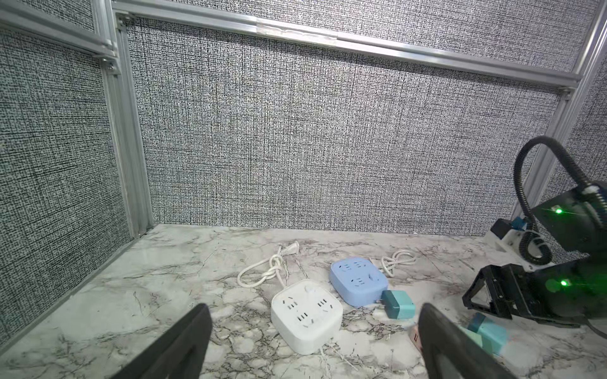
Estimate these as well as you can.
Between point (370, 326) and point (229, 252), what's closest to the camera? Answer: Point (370, 326).
depth from camera for point (285, 139) Answer: About 0.598 m.
How far into the scene is point (495, 237), counting from the camera? Answer: About 0.369 m.
Depth order question: does point (448, 183) come after point (312, 80) going away from the camera? (Y/N) Answer: Y.
How far back from the lens is point (492, 110)? Answer: About 0.633 m.
how far is point (229, 252) from point (285, 139) in real life Answer: About 0.314 m.
